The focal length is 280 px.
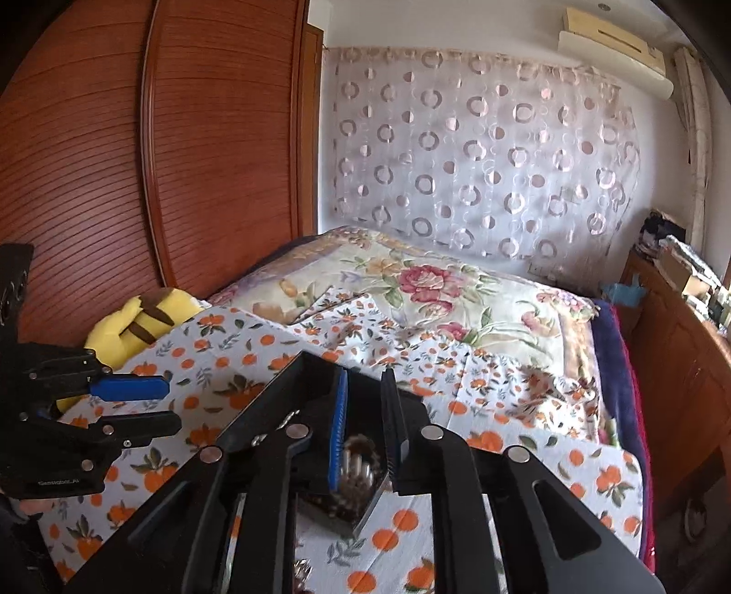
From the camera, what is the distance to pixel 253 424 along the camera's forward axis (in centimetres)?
22.3

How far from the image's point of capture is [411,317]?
90.6 centimetres

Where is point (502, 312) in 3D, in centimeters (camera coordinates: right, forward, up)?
(50.1, 93.6, -1.7)

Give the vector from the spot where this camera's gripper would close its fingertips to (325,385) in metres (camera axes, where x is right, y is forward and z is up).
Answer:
(-0.039, 0.144, -0.041)

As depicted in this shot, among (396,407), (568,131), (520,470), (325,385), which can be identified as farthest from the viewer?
(568,131)

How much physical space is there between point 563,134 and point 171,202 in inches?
83.35

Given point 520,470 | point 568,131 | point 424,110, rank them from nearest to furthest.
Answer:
point 520,470 < point 568,131 < point 424,110

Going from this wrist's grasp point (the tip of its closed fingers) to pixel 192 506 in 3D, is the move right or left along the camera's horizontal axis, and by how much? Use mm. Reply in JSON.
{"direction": "left", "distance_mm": 42}

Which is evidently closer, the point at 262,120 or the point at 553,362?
the point at 553,362

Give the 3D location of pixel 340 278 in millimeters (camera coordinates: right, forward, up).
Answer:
(-91, 1067, 113)

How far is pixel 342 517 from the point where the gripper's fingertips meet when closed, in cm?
10.4

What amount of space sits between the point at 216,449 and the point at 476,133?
6.678 ft

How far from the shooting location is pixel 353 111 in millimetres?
1769

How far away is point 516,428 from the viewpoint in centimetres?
25.4

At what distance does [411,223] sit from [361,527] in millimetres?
2082

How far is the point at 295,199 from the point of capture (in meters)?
1.271

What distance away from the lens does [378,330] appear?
823 millimetres

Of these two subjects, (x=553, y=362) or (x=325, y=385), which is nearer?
(x=325, y=385)

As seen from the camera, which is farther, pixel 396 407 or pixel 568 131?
pixel 568 131

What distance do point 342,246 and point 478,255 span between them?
114.8cm

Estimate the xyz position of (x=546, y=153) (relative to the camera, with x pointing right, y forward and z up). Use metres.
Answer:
(1.186, 1.339, 1.004)

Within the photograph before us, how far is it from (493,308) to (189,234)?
3.654 feet

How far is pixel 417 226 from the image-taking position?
2040mm

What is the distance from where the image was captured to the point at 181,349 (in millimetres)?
342

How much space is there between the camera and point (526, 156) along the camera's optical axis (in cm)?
142.3

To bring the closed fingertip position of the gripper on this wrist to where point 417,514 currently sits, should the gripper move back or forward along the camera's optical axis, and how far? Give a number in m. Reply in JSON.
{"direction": "forward", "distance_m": 0.059}

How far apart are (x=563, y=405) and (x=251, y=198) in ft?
4.137
